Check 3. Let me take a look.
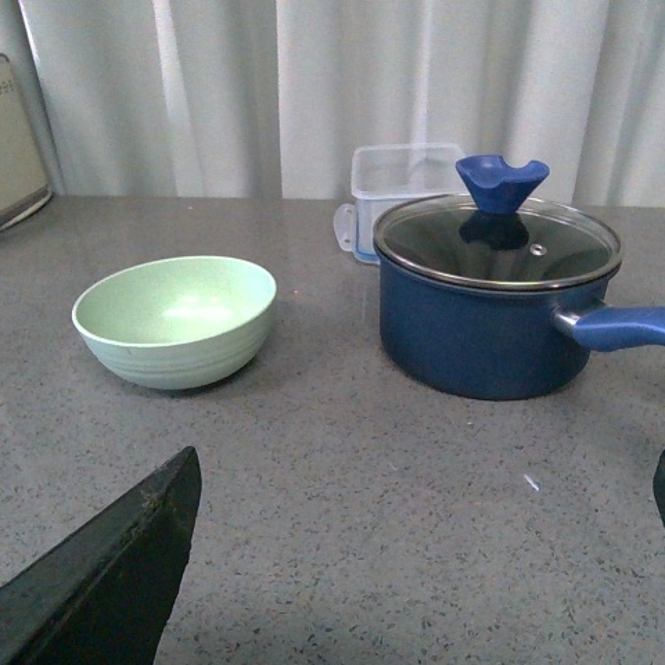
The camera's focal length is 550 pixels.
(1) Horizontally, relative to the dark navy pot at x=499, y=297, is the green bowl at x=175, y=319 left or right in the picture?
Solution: left
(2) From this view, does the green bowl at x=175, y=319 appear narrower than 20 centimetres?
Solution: Yep.
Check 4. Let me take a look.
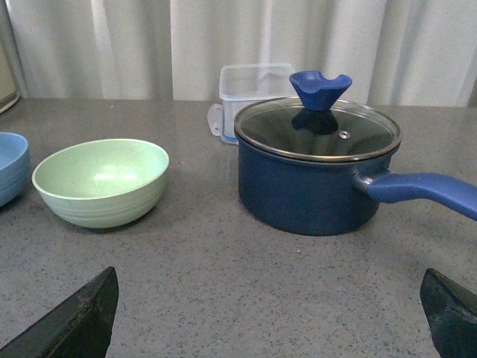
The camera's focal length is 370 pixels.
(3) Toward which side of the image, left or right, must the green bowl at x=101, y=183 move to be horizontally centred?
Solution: right
